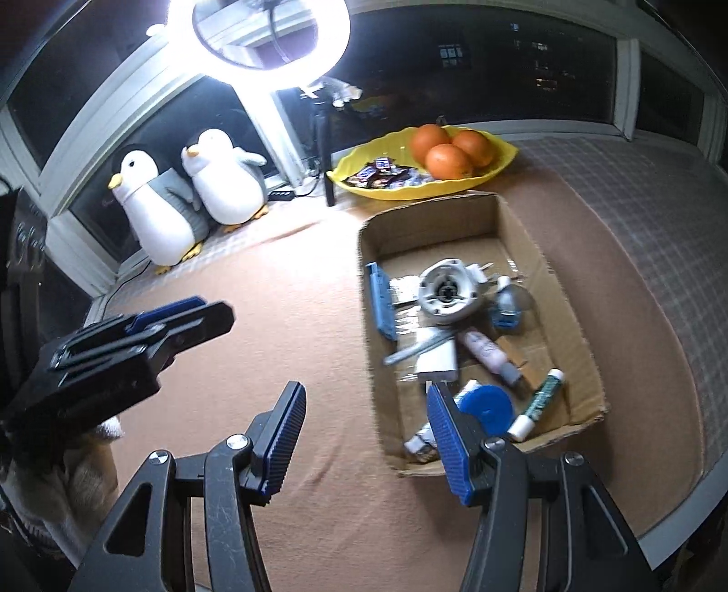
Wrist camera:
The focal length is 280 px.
depth separation the blue round lid seen at [487, 407] to the shallow cardboard box seen at [514, 218]:
50 millimeters
depth reading for the yellow bowl seen at [500, 157]:
366 millimeters
the green-white stick seen at [538, 401] z-depth:
195 millimeters
distance between the blue comb seen at [380, 302] and the white charger seen at [439, 359]:
79 millimeters
the spot at pixel [541, 234] distance to camera:
305 millimeters
the pink tube seen at [487, 353] camera depth:
225 millimeters
estimated depth of the blue comb seen at [380, 302]:
268 millimeters
